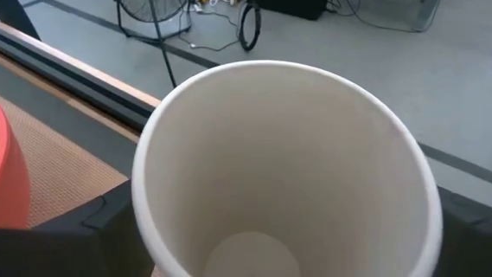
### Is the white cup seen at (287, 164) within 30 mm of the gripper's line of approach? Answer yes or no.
Yes

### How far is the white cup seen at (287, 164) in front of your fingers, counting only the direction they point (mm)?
18 mm

